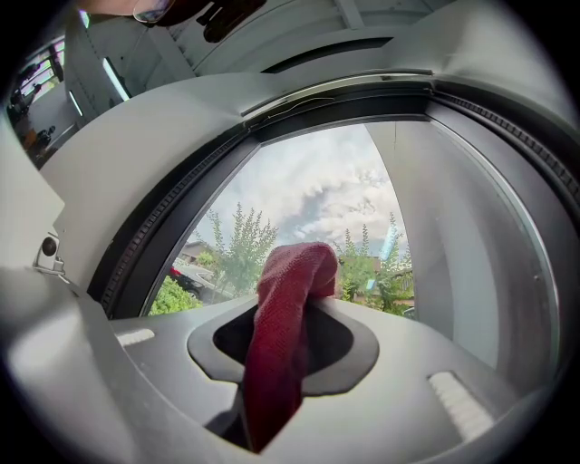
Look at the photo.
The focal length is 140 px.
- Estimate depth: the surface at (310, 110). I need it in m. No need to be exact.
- 0.36 meters
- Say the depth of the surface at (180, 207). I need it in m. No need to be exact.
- 0.28 meters
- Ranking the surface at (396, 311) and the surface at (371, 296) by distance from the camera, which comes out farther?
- The surface at (371, 296)
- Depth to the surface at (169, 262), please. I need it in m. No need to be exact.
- 0.26 meters
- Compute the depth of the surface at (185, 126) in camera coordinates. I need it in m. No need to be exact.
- 0.29 meters
